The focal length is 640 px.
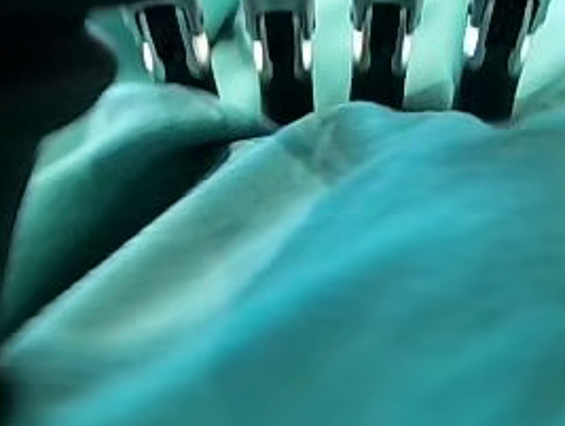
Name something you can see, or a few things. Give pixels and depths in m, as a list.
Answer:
- teal cloth (508,371): 0.077 m

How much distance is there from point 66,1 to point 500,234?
0.062m

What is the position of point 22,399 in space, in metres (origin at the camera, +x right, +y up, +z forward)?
(-0.032, -0.023, 0.082)

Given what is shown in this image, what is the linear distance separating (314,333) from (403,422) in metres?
0.016

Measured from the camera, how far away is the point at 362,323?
0.084m

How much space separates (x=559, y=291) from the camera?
82 millimetres

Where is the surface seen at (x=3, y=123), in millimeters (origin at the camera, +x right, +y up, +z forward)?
(-24, 8, 57)

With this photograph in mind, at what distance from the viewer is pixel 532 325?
3.13 inches

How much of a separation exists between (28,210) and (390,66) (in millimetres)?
77

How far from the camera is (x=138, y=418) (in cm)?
7.9

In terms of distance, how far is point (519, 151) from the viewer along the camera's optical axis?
0.098 metres

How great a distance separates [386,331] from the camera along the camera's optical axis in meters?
0.083

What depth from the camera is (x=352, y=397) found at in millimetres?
79

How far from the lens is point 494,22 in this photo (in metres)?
0.111
